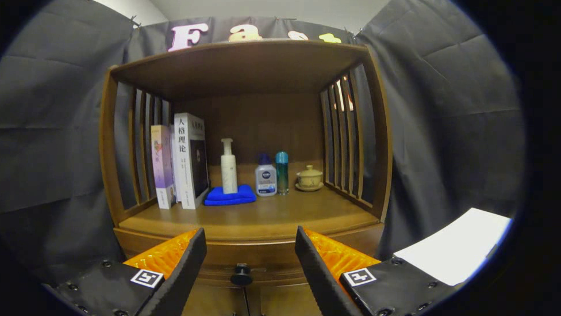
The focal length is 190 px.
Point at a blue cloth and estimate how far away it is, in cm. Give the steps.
Position in the image: (216, 198)
Edge pixels: (205, 198), (254, 192)
Span in pixels = sqrt((254 - 205)^2 + (198 - 192)^2) = 49 px
Actual span ≈ 13.0 cm
Depth = focal length * actual span / span in pixels = 190 * 13.0 / 49 = 50.4 cm
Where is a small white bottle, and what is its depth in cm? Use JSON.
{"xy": [265, 172], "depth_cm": 52.7}
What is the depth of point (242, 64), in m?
0.37
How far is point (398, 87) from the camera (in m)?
0.85
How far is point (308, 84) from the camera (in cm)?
52.1
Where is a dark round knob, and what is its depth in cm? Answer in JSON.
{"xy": [239, 277], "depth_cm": 24.1}
